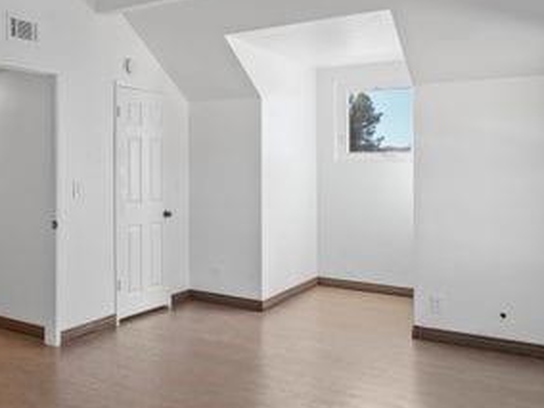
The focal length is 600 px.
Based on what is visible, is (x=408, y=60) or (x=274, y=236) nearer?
(x=408, y=60)

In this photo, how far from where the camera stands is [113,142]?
4.86 metres

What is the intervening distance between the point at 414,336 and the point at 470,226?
960mm

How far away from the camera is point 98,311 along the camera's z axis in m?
4.76

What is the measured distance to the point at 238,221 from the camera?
5.76 meters

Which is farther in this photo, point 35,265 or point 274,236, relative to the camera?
point 274,236

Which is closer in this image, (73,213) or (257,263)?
(73,213)

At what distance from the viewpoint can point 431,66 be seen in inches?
187

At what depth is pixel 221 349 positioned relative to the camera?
450 centimetres

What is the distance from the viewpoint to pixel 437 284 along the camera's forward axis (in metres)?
5.06

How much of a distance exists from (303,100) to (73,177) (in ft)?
9.64

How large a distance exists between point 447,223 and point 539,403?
1.53m

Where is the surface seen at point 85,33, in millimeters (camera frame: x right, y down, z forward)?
(-1467, -1340, 4466)

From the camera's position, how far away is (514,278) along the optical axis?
189 inches

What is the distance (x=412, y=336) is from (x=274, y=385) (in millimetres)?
1642

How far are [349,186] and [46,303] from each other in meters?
3.60

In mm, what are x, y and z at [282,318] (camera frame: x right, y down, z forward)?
(57, 1011, 5476)

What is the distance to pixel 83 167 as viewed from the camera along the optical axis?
14.9ft

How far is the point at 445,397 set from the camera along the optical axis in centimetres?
386

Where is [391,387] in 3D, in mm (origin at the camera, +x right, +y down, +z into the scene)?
(700, 1125, 3955)

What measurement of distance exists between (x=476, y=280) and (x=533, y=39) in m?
1.81
